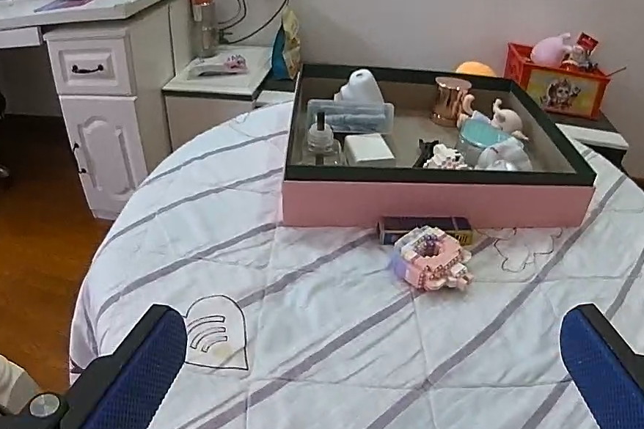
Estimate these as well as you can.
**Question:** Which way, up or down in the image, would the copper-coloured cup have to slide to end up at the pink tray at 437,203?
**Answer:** down

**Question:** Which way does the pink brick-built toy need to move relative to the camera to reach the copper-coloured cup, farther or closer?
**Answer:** farther

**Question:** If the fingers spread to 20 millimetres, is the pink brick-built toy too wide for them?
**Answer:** yes

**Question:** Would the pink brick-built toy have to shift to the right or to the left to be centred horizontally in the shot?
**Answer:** left

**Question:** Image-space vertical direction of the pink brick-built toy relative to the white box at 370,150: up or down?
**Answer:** down

